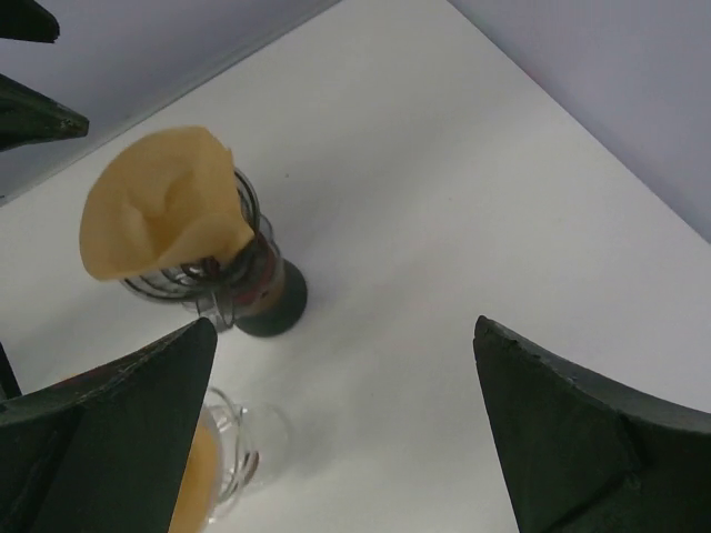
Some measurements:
Prompt: Check whether the distance from the camera to point (288,178) is below 1000 mm.
[A] No
[B] Yes
Response: B

Prompt: Would you say point (402,333) sits under 650 mm away from the camera?
[A] Yes
[B] No
Response: A

Prompt: Does point (414,350) sit beyond the 880 mm mark from the camera?
[A] No
[B] Yes
Response: A

Prompt: Where along the depth axis is point (678,28), counting from the camera?
[A] 786 mm
[B] 1643 mm
[C] 376 mm
Response: C

Prompt: Point (678,28) to point (414,350), how far?
[A] 375 mm
[B] 1385 mm
[C] 580 mm
[D] 896 mm
Response: A

Prompt: How far into the scene is point (591,308), counting from the camera?
[A] 453 mm
[B] 852 mm
[C] 1601 mm
[D] 241 mm
Response: A

